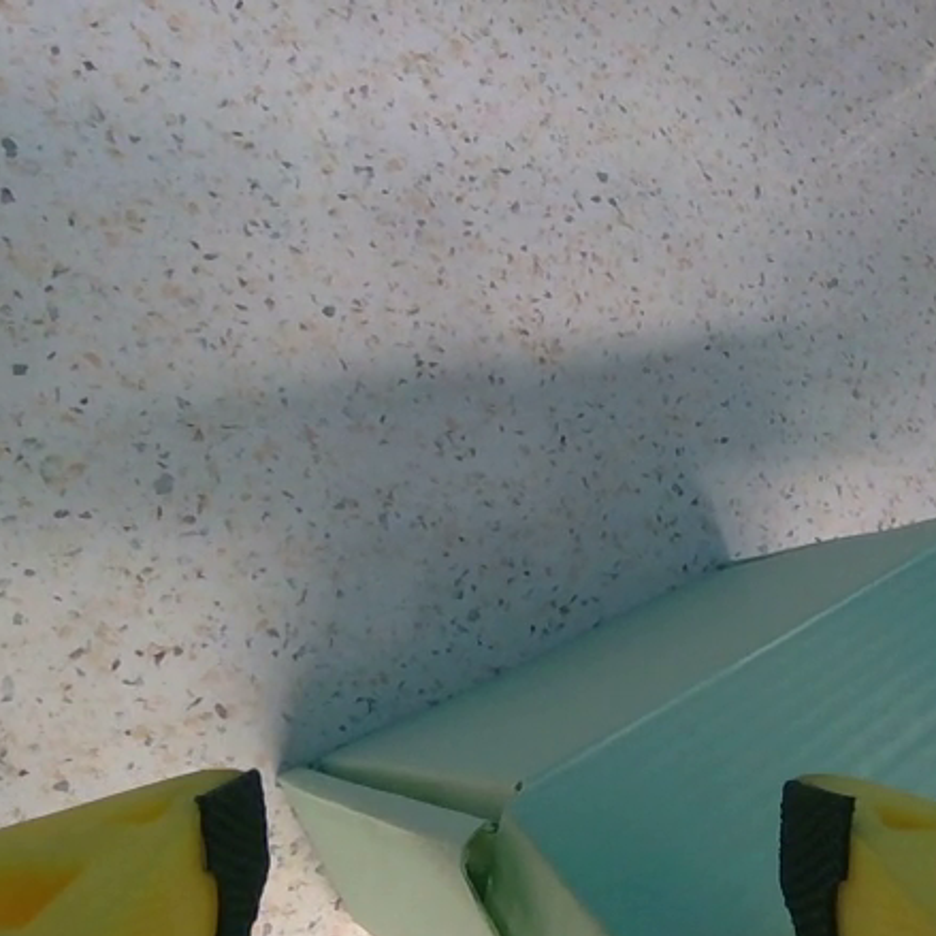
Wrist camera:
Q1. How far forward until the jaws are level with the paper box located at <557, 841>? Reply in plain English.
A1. The gripper's remaining advance to be level with the paper box located at <557, 841> is 0.9cm.

